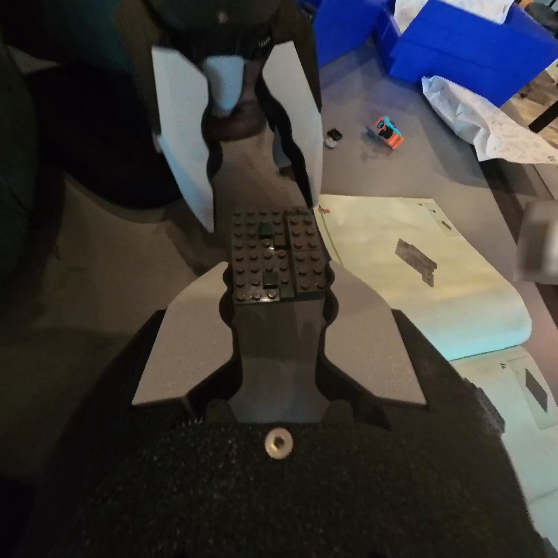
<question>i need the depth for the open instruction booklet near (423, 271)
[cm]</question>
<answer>Estimated at 22.4 cm.</answer>
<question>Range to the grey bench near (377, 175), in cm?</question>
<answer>The camera is 30.0 cm from the grey bench near (377, 175).</answer>
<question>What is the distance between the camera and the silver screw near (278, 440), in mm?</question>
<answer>Maybe 52 mm.</answer>
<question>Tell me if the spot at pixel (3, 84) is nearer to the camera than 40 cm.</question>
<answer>Yes</answer>
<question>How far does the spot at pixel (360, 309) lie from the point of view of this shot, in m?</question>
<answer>Its depth is about 0.092 m.</answer>
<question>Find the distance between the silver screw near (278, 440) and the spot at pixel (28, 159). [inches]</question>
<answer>Straight line: 9.4 in.</answer>
